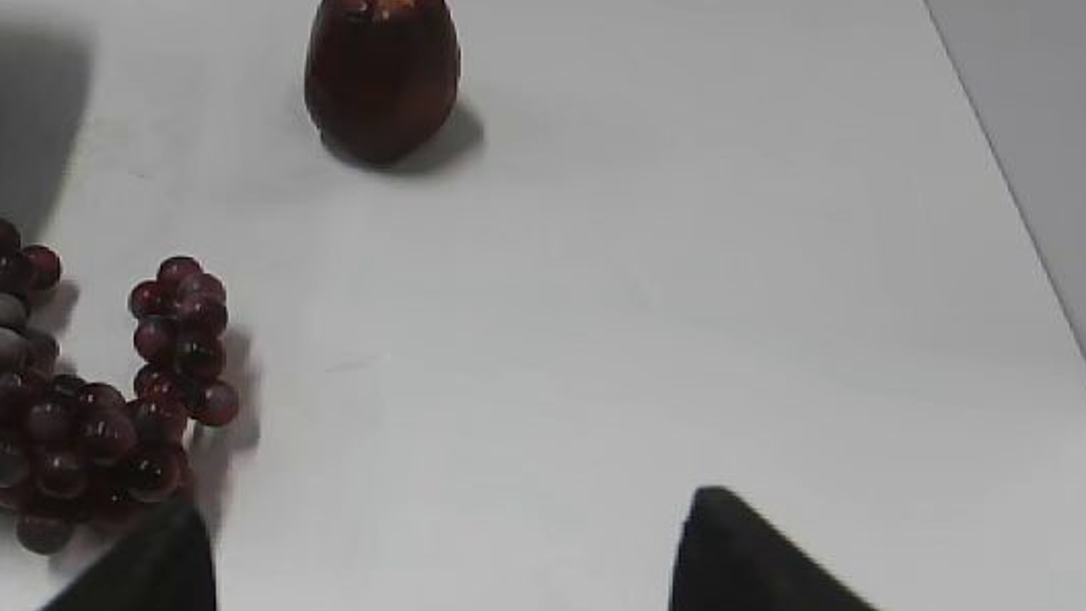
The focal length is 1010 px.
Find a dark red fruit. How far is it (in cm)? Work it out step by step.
Location: (383, 60)
Edge pixels: (307, 53), (459, 74)
Span in the image = √((459 - 307)² + (74 - 53)²) = 153 px
Physical span ≈ 7.4 cm
Depth = focal length · physical span / span in the image = 1010 · 7.4 / 153 = 48.8 cm
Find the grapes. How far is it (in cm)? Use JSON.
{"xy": [3, 375], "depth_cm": 36.5}
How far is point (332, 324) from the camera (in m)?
0.447
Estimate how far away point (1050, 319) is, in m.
0.438
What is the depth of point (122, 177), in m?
0.508
